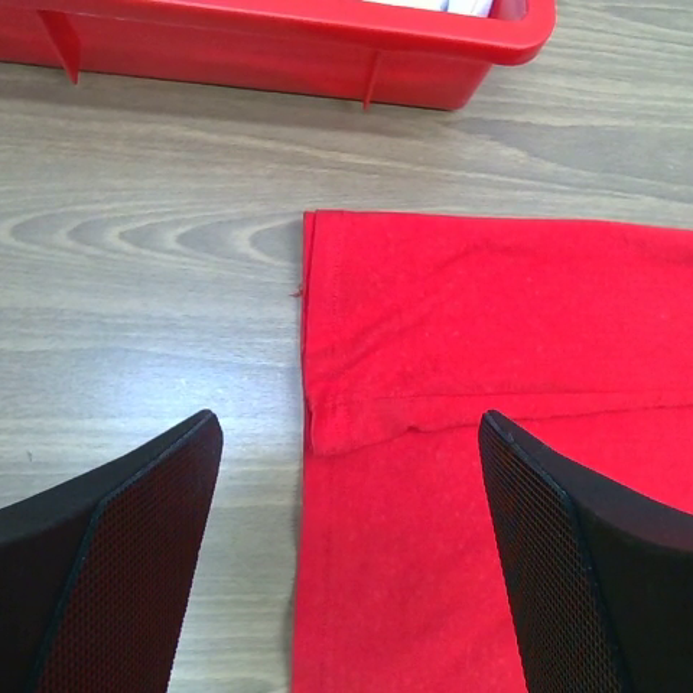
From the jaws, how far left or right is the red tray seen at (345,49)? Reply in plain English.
The lateral shift required before the jaws line up with the red tray seen at (345,49) is 5 mm left.
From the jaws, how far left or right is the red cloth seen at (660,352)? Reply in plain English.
The lateral shift required before the jaws line up with the red cloth seen at (660,352) is 168 mm right.
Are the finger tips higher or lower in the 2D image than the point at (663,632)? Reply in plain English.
In the 2D image, the finger tips appear higher than the point at (663,632).
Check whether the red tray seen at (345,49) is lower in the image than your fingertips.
No.
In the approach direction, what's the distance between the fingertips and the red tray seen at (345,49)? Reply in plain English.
For the fingertips to be even with the red tray seen at (345,49), the arm must advance 192 mm.
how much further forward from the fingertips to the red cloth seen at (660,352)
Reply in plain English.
Along the gripper's pointing direction, the red cloth seen at (660,352) lies ahead of the fingertips by 120 mm.
